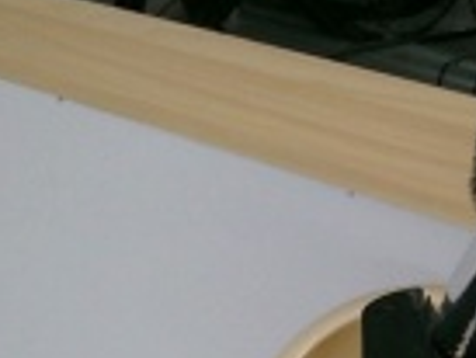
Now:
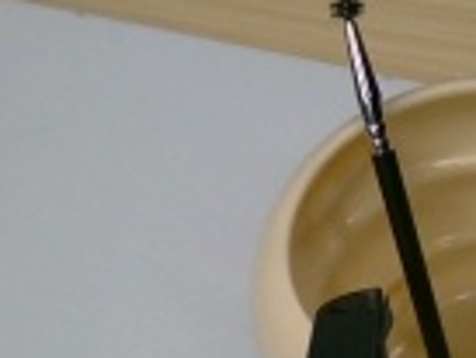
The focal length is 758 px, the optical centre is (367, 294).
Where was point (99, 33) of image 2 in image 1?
[78, 120]
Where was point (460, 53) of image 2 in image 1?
[417, 163]
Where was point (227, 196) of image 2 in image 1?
[201, 304]
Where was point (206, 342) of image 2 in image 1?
out of view
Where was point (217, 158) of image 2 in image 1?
[192, 264]
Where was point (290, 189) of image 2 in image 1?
out of view
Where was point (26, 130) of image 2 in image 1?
[9, 219]
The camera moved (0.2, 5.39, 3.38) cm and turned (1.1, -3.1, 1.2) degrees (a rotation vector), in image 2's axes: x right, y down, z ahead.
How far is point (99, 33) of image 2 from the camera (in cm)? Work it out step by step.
Same point in image 1: (78, 120)
Lens distortion: small
With the camera's turn undone = (78, 120) rotated by (-1.1, 3.1, -1.2) degrees = (122, 144)
Parallax in y = 144 - 33 = 111 px
Pixels from centre = 144 - 294 = -150 px
Depth = (focal length * move down - pixels from centre * move ahead) / parallax = (758 * 5.39 - (-150) * 3.38) / 111 = (4085.62 - (-507)) / 111 = 4592.62 / 111 = 41.4 cm
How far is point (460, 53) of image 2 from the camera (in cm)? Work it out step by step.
Same point in image 1: (417, 163)
Lens distortion: small
With the camera's turn undone = (417, 163) rotated by (-1.1, 3.1, -1.2) degrees = (456, 176)
Parallax in y = 176 - 53 = 123 px
Pixels from centre = 176 - 294 = -118 px
Depth = (focal length * move down - pixels from centre * move ahead) / parallax = (758 * 5.39 - (-118) * 3.38) / 123 = (4085.62 - (-398.84)) / 123 = 4484.46 / 123 = 36.5 cm
